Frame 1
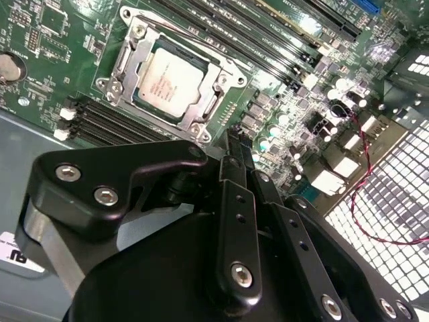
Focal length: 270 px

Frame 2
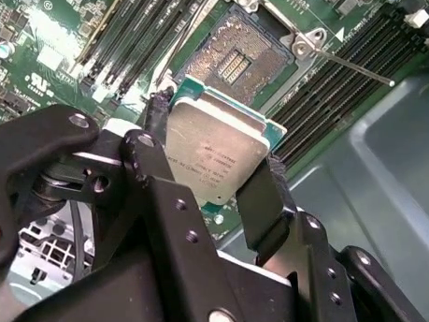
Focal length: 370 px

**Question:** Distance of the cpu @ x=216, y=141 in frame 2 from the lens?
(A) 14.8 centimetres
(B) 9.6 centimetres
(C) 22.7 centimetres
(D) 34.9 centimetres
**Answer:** (A) 14.8 centimetres

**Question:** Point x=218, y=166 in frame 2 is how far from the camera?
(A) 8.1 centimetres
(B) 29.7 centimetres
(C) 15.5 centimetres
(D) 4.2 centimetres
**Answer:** (C) 15.5 centimetres

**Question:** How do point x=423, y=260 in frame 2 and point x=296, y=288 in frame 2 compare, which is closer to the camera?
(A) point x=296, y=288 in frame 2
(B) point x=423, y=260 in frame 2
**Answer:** (A) point x=296, y=288 in frame 2

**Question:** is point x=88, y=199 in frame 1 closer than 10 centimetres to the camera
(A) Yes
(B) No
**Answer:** (A) Yes

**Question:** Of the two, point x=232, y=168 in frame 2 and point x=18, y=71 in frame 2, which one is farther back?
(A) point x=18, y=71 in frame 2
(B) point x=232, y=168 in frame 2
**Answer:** (A) point x=18, y=71 in frame 2

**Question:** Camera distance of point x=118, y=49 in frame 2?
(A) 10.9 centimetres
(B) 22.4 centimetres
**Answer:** (B) 22.4 centimetres

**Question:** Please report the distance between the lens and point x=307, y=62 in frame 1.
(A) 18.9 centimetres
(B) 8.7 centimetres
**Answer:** (A) 18.9 centimetres

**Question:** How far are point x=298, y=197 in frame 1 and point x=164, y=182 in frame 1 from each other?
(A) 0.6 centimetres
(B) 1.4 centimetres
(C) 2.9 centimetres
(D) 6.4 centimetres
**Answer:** (D) 6.4 centimetres

